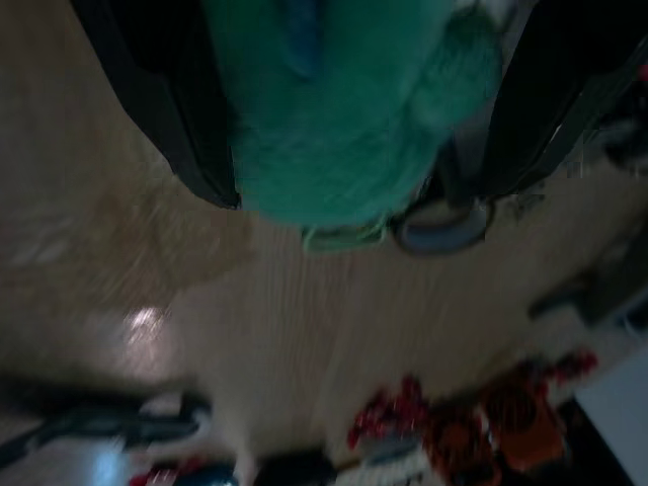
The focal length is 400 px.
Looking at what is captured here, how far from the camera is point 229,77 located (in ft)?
0.278

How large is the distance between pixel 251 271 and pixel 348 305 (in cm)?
8.1

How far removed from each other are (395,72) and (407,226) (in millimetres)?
137

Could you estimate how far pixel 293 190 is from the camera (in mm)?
111

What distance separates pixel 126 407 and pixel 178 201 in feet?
0.687

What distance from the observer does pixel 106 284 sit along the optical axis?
0.203 m

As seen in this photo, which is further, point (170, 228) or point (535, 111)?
point (170, 228)

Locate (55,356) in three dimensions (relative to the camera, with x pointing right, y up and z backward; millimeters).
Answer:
(-163, -64, -240)

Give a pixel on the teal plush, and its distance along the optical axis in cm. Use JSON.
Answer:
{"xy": [339, 111], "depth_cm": 8.7}

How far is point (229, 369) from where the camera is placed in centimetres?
30.1

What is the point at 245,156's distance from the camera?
100 mm

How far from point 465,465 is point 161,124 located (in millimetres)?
503

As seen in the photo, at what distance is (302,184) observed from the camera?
0.357ft

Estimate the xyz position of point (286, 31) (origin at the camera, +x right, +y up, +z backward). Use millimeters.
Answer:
(-7, 42, -77)

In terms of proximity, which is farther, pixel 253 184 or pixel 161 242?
pixel 161 242

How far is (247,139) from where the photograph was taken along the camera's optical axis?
0.313 feet

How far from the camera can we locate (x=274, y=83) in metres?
0.084

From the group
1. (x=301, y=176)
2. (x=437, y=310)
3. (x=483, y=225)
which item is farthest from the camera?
(x=437, y=310)
